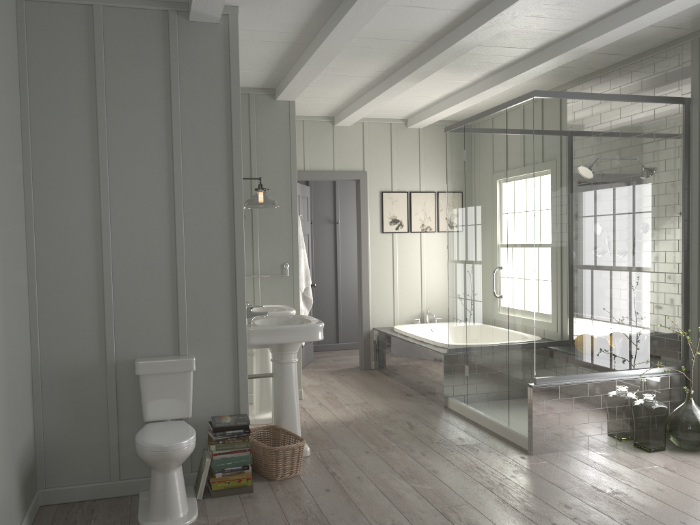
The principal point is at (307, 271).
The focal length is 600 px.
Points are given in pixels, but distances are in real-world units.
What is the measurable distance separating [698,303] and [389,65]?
2788 millimetres

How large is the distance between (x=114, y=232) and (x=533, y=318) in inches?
105

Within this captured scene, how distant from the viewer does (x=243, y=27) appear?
12.5 ft

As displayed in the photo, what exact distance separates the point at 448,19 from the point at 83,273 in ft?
8.75

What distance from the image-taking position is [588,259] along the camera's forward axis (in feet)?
13.2

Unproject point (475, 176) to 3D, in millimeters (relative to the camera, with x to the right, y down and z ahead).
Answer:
(1282, -728, 4614)

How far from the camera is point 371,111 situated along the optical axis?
19.3 feet

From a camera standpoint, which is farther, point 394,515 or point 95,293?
point 95,293

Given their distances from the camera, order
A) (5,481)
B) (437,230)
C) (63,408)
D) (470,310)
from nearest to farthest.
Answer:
1. (5,481)
2. (63,408)
3. (470,310)
4. (437,230)

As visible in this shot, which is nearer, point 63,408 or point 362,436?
point 63,408

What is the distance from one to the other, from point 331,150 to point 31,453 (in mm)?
4388

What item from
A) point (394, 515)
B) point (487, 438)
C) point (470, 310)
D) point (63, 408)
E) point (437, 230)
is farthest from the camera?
point (437, 230)

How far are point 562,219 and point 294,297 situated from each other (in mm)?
2393

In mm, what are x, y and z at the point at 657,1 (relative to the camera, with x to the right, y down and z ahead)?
(1968, -1521, 3393)

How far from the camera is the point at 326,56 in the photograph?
4.13m

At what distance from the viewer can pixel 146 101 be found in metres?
3.39

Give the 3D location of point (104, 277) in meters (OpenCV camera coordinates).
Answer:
(-1.13, 0.03, 3.35)

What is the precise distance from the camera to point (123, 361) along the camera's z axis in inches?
134

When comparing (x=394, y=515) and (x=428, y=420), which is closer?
(x=394, y=515)

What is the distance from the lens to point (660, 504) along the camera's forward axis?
10.4ft

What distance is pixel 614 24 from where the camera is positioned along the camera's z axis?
3.71m

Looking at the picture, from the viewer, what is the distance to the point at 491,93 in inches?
207

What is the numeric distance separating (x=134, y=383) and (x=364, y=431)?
6.11 feet
